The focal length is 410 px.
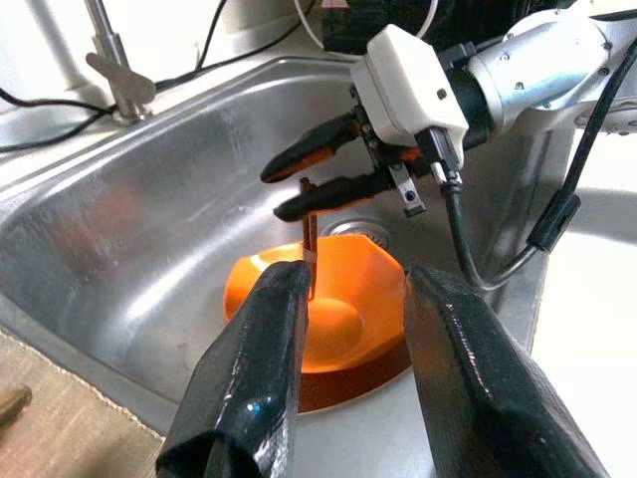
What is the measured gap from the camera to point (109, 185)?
0.400 metres

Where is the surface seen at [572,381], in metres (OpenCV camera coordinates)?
(0.112, 0.062, 0.181)

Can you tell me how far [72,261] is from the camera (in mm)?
371

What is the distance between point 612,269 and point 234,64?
55.3 cm

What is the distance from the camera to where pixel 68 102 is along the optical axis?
0.436 m

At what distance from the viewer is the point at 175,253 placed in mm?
486

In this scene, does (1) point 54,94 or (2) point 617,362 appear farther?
(1) point 54,94

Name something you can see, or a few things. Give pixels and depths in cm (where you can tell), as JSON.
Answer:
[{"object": "bowl", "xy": [338, 319], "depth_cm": 43.2}, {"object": "drain", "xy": [348, 227]}]

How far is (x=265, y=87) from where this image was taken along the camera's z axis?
0.536m

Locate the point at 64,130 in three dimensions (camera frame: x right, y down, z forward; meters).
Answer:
(-0.280, -0.121, 0.432)

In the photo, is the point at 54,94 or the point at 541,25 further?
the point at 54,94

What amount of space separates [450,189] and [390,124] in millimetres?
40

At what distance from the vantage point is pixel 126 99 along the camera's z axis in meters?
0.411

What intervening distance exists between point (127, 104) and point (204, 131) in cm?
9.3

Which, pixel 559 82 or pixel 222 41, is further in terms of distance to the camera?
pixel 222 41

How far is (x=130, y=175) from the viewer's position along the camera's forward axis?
41.9 cm

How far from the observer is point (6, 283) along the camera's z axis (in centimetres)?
28.9

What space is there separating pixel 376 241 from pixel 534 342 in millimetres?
347
